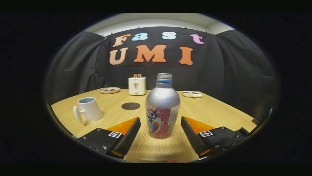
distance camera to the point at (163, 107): 137 mm
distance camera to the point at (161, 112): 140 mm
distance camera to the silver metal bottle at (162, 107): 137 mm
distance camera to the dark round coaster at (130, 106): 396 mm
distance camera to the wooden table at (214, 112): 310 mm
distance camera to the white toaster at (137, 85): 626 mm
